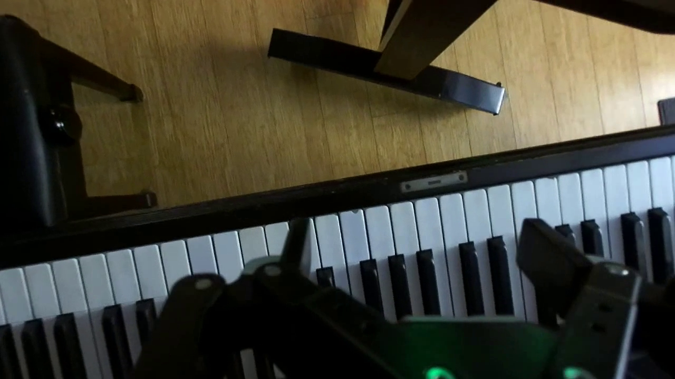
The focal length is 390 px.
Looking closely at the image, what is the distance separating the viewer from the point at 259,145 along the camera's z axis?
108.5 cm

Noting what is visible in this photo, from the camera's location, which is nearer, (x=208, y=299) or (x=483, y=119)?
(x=208, y=299)

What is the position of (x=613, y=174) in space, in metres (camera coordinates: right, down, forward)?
(0.265, -0.016, 0.375)

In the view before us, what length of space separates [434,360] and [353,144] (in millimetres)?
1039

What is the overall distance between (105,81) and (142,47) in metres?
0.188

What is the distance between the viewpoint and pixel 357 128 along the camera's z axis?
3.602 ft

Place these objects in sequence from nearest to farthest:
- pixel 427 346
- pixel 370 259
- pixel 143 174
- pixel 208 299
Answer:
1. pixel 427 346
2. pixel 208 299
3. pixel 370 259
4. pixel 143 174

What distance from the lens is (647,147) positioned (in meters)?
0.383

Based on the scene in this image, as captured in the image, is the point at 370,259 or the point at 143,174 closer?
the point at 370,259

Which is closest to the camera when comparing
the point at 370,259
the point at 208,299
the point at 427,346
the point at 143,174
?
the point at 427,346

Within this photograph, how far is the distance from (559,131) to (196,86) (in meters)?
1.054

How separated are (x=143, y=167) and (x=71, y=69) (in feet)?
1.070

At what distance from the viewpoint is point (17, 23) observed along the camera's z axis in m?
0.652

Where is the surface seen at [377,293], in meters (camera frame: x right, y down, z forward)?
(0.035, 0.096, 0.359)

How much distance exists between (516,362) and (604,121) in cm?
132.2

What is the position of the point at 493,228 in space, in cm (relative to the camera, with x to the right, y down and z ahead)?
(14.7, 3.6, 36.9)

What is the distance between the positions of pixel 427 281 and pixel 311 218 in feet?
0.408

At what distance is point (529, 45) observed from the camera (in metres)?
1.123

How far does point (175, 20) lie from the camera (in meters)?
1.077

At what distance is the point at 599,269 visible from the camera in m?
0.117

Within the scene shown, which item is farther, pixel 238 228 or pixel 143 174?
pixel 143 174

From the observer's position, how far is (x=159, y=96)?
1078 mm

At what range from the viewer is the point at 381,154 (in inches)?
43.49
